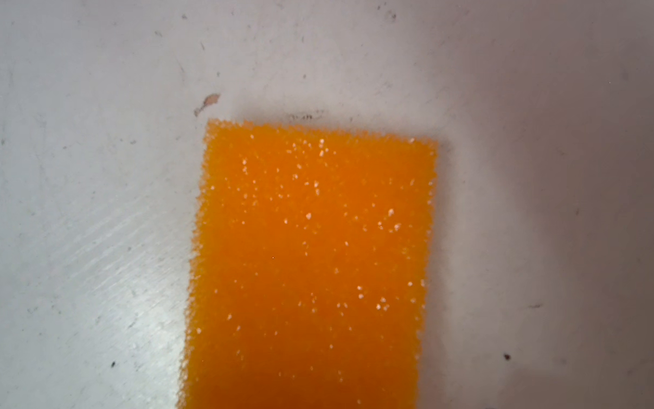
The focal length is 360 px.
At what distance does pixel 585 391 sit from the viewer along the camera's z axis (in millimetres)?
120

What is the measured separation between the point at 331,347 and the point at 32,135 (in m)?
0.130

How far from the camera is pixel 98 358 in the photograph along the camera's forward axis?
12.1 cm

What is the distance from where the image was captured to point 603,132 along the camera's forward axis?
12.9cm

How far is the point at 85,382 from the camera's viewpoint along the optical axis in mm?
120

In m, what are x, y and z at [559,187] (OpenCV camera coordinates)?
(0.077, -0.005, 0.127)

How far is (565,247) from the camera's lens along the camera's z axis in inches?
4.91

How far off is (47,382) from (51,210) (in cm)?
5.7

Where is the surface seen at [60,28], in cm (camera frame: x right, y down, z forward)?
(-10.0, -6.1, 13.4)

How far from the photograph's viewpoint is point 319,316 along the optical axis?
0.121m

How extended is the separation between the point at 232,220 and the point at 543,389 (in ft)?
0.377

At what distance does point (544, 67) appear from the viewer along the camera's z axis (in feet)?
0.431

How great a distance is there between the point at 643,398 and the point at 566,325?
0.031 metres

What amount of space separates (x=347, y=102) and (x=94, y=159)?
9.3 cm

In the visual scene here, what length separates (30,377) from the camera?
120 millimetres

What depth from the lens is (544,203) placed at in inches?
4.97

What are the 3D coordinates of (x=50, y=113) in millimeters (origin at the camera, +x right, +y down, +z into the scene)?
(-102, -31, 130)

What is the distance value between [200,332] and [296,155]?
65mm
